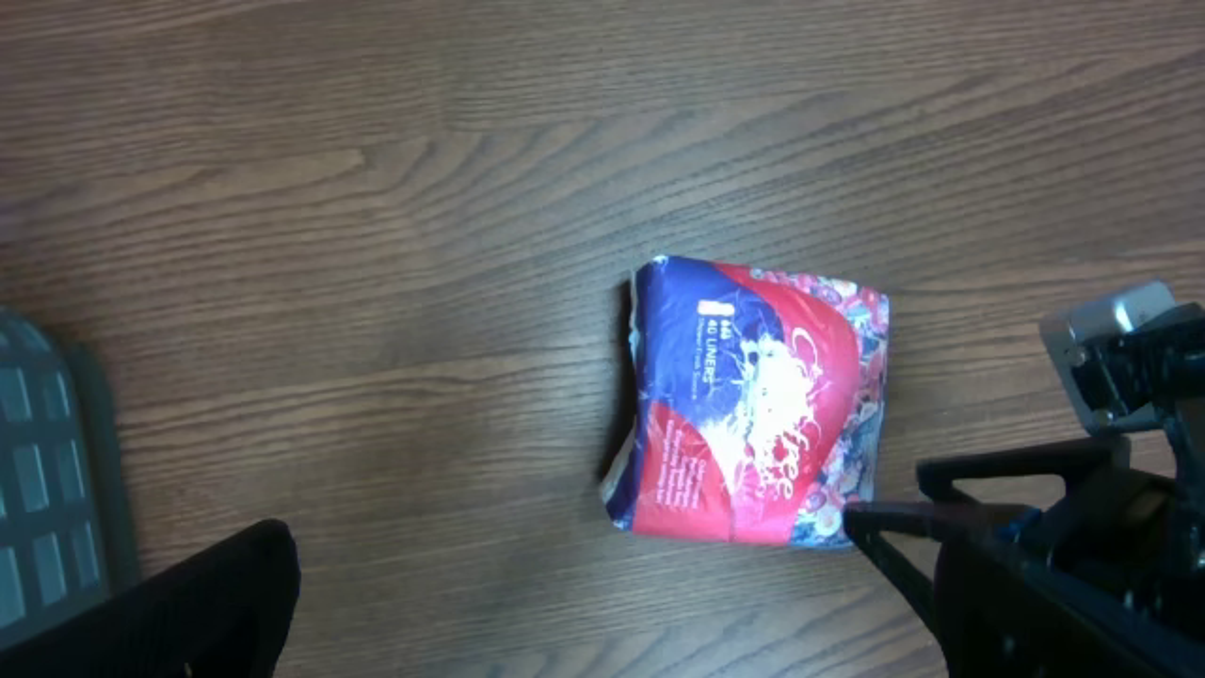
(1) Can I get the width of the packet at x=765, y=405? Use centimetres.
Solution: Just about 12.0 centimetres.
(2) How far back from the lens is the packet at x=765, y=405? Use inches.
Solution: 11.1 inches, roughly.
